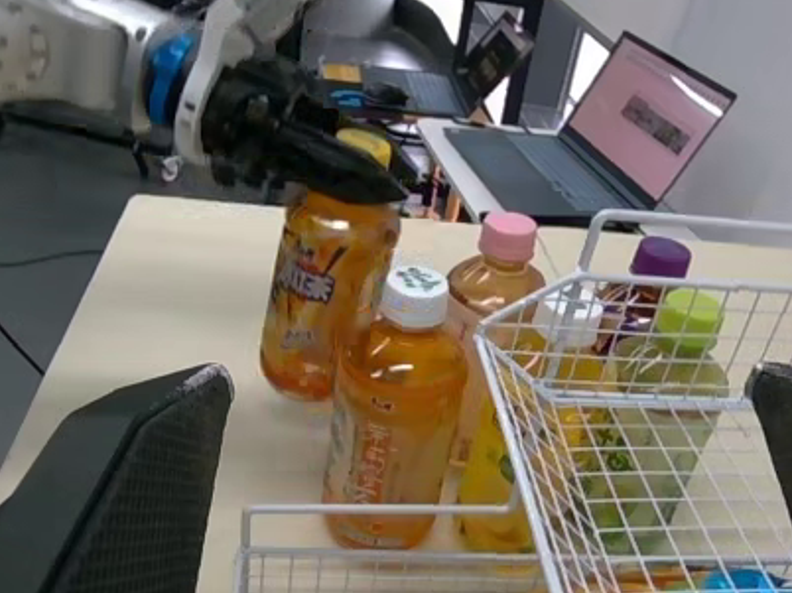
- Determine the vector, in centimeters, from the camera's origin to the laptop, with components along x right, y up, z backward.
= (32.6, 31.6, -113.6)
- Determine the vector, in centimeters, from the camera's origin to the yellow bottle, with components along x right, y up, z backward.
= (5.5, -1.1, -34.5)
